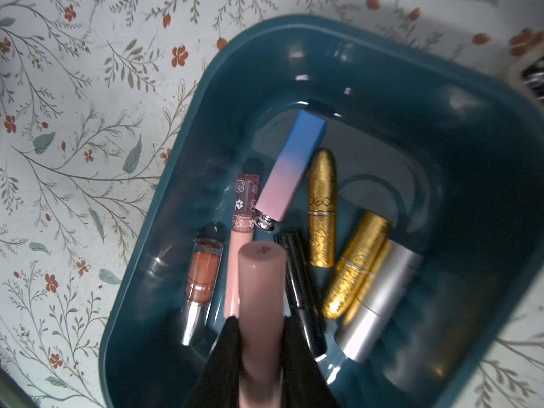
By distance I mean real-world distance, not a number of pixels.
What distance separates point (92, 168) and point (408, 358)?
28.3 centimetres

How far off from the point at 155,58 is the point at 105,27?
62mm

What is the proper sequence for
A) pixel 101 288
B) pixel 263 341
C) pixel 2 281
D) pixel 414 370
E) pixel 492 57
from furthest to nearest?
pixel 2 281
pixel 101 288
pixel 492 57
pixel 414 370
pixel 263 341

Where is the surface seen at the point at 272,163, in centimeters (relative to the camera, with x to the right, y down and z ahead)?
(0.0, -2.9, 17.4)

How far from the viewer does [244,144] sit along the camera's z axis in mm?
172

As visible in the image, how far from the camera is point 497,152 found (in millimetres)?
105

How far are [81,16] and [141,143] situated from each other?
0.130m

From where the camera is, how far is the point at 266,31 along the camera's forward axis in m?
0.103

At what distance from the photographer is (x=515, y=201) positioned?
10.7 centimetres

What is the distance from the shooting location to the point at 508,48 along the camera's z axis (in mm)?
143

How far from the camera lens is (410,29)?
153 mm

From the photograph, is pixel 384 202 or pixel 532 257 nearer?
pixel 532 257

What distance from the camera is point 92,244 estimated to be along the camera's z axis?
21.7 centimetres

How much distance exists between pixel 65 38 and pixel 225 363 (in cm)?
30.2

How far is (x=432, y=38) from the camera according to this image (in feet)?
0.495

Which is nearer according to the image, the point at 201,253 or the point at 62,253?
the point at 201,253

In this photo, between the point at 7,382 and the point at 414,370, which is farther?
the point at 7,382

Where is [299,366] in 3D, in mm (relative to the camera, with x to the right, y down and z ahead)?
(8, 44, 69)

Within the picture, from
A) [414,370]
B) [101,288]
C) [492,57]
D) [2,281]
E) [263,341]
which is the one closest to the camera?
[263,341]

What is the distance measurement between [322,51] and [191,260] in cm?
15.2

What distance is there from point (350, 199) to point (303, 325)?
0.285ft

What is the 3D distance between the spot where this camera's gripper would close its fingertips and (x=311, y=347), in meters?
0.079

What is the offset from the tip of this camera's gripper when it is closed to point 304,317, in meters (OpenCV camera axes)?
(0.024, 0.022, 0.061)

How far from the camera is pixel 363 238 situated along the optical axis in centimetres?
15.0

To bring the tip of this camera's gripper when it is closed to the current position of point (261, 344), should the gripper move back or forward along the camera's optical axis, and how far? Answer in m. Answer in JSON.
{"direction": "back", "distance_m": 0.019}

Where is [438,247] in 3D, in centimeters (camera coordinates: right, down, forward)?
(10.3, 2.5, 14.7)

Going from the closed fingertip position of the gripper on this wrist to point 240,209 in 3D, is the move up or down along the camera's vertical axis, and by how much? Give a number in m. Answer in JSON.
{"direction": "up", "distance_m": 0.045}
